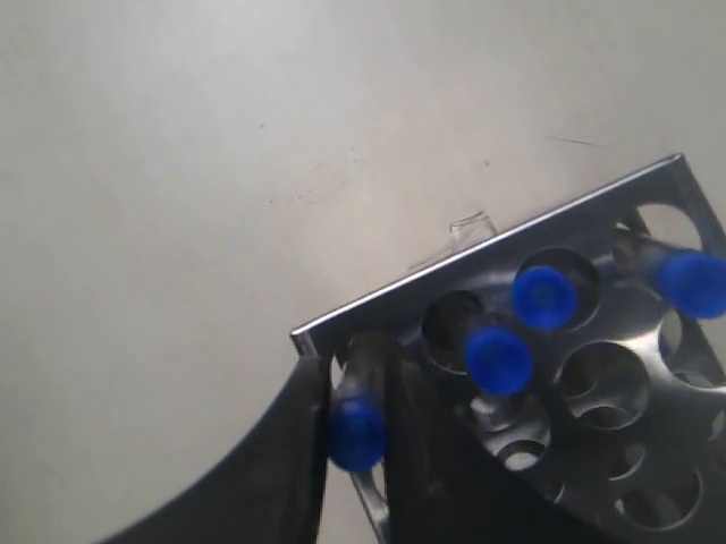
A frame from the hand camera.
camera image wise should i go up or down to be aiming at the blue cap at (500,365)
=> up
lateral offset of the blue cap at (500,365) from the gripper fingers (centimetres)? Round it. Digits only. Count right as positive.
=> +3
Where along the depth axis is the blue cap at (500,365), counting from the camera (centimetres)? Round it. Digits only.
=> 11
